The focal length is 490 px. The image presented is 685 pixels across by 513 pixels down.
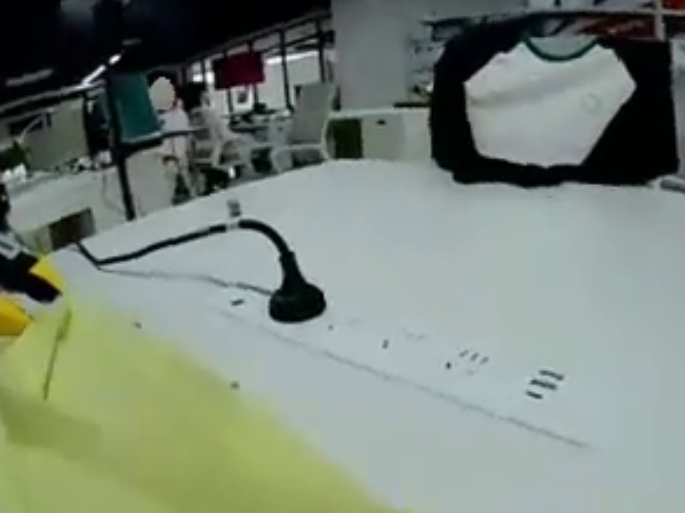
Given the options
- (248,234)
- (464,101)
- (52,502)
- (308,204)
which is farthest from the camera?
(464,101)

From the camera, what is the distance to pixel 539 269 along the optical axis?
35.2 cm

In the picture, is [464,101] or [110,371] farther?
[464,101]

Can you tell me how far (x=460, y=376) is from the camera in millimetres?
230

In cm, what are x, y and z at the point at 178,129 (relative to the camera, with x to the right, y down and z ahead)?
(-64.8, -51.7, 183.5)

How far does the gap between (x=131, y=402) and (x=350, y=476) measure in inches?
4.55

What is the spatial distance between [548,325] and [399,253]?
0.567ft

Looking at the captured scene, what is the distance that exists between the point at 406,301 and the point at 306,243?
18.0cm

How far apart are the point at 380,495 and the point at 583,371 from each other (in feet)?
0.405

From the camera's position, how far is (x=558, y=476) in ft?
0.508

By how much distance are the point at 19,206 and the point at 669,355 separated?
215.9 cm

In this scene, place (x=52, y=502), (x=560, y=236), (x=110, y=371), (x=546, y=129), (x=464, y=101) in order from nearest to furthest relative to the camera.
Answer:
(x=52, y=502)
(x=110, y=371)
(x=560, y=236)
(x=546, y=129)
(x=464, y=101)

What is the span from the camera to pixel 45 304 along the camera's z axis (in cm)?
35.7

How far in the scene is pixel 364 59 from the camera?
19.776 ft

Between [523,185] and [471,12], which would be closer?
[523,185]

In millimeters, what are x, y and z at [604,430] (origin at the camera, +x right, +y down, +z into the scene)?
(109, 69, 175)

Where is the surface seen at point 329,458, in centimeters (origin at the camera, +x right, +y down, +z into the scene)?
(-0.6, 8.0, 18.4)

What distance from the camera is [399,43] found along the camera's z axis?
221.83 inches

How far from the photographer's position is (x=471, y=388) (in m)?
0.218

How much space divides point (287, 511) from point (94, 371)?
16.3 cm

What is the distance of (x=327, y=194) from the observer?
0.702 metres

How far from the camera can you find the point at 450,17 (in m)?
5.108

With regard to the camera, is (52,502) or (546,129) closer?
(52,502)
